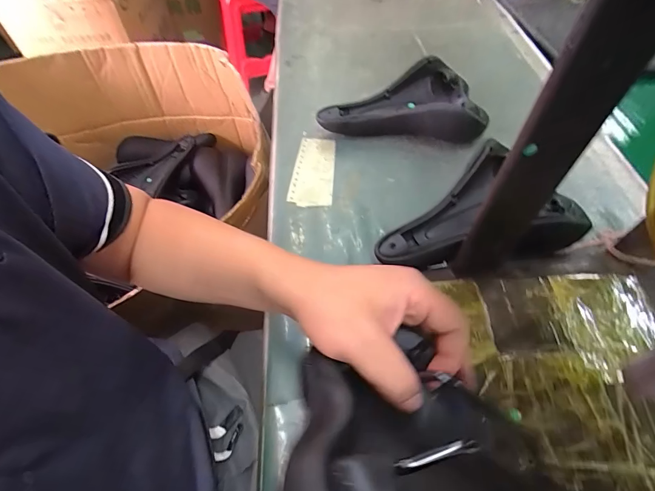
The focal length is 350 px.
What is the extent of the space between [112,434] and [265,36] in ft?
6.80

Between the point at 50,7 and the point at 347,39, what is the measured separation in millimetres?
1215

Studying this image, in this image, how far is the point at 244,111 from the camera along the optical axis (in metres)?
0.91

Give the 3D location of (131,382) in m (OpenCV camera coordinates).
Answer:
(-0.167, 0.117, 0.301)

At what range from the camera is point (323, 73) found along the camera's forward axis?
719 mm

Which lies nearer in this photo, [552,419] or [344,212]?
[552,419]

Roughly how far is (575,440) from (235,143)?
955 mm

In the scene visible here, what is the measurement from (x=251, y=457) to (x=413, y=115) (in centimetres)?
50.9

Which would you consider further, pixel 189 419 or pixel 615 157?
pixel 615 157

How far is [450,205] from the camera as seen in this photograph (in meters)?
0.44

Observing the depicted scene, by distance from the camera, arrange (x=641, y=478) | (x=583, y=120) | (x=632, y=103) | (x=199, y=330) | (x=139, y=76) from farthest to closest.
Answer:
(x=139, y=76) → (x=632, y=103) → (x=199, y=330) → (x=641, y=478) → (x=583, y=120)

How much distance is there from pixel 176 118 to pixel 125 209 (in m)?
0.75

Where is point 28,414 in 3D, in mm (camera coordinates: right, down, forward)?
(-172, 98, 203)

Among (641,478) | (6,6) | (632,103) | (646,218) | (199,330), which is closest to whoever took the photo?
(641,478)

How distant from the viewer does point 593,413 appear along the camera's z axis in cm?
30.9

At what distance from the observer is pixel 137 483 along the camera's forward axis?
277mm

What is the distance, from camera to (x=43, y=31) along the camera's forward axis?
1369mm

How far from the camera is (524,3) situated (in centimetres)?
80.9

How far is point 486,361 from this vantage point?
334 millimetres

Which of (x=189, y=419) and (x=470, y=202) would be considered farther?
(x=470, y=202)

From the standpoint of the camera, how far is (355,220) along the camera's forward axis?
1.573ft

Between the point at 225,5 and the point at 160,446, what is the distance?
185.8 cm

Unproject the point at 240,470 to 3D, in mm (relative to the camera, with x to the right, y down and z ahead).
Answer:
(-101, 261, 408)
